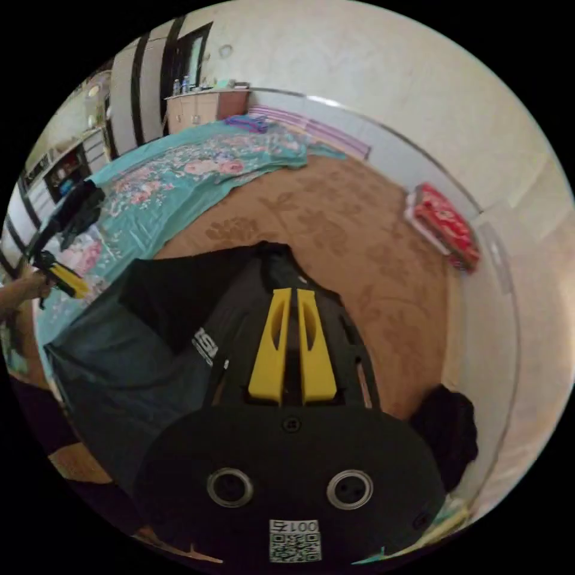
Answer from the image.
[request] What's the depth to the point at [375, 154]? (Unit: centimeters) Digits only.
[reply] 98.3
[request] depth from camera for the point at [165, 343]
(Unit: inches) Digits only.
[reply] 11.4
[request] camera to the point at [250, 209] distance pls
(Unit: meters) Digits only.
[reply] 0.514
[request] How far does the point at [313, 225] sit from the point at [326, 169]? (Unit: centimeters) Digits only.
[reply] 55.6
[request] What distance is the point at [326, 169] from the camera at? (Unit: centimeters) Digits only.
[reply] 80.3
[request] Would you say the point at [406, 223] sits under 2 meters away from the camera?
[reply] yes
